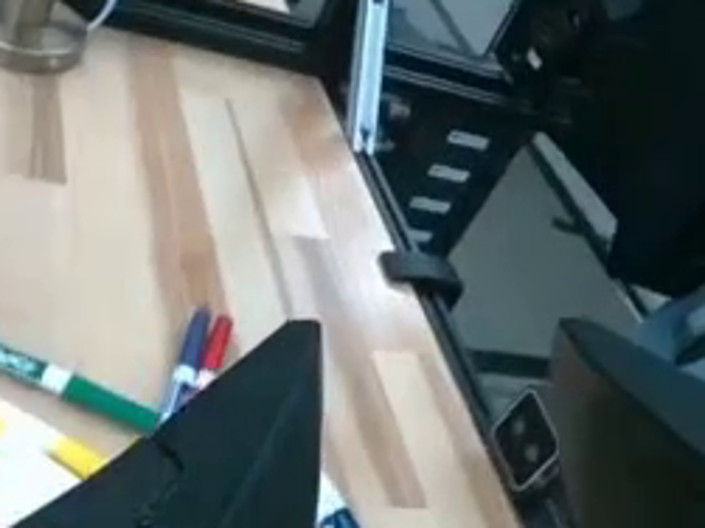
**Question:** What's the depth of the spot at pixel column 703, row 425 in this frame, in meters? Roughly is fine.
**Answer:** 0.08 m

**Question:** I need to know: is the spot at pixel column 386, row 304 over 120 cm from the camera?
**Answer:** No

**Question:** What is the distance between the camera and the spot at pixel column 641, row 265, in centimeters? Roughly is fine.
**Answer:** 126 cm

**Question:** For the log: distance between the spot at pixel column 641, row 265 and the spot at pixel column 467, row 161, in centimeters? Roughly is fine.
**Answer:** 47 cm

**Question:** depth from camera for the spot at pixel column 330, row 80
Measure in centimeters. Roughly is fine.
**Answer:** 80 cm

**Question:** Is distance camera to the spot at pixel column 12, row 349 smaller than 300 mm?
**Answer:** No

